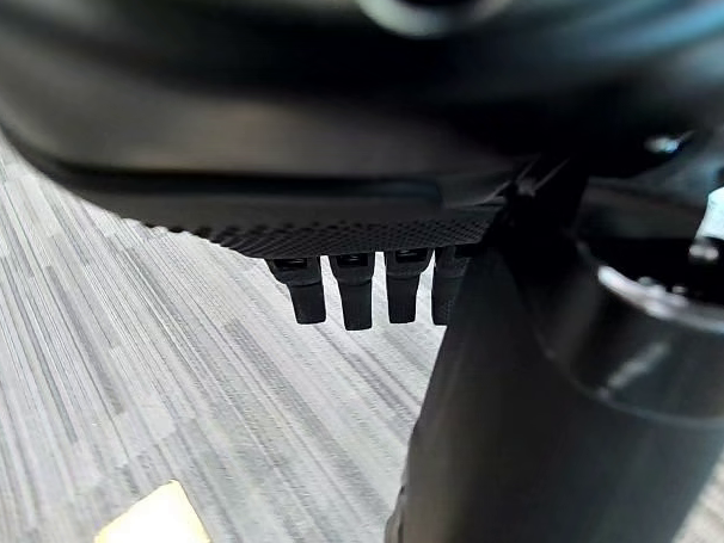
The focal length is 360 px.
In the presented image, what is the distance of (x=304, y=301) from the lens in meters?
0.149

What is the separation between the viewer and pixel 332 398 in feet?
2.081

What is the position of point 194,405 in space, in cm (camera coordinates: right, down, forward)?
(-29.2, 23.4, 63.8)

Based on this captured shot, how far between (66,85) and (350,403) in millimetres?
632

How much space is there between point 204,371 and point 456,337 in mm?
697

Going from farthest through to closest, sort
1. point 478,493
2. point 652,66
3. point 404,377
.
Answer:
1. point 404,377
2. point 478,493
3. point 652,66

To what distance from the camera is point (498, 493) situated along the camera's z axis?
0.214ft

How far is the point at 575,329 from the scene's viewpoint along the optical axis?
5.1 cm

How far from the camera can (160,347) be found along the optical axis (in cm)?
70.7

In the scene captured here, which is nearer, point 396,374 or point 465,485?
point 465,485

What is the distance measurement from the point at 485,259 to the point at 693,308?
0.099ft

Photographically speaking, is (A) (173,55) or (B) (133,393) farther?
(B) (133,393)

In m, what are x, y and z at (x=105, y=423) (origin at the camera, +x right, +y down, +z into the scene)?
(-0.436, 0.259, 0.628)

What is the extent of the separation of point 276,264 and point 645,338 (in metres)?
0.100

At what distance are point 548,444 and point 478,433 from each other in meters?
0.013

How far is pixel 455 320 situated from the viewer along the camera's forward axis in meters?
0.075

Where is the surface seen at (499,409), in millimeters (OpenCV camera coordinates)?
(24, 25, 63)

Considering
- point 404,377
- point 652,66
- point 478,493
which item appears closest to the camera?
point 652,66

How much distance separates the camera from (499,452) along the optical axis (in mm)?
64

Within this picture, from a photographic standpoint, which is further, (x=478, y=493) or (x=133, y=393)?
(x=133, y=393)

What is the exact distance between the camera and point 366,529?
526 millimetres

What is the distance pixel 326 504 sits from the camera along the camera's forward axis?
545 mm

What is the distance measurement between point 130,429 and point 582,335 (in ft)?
2.470
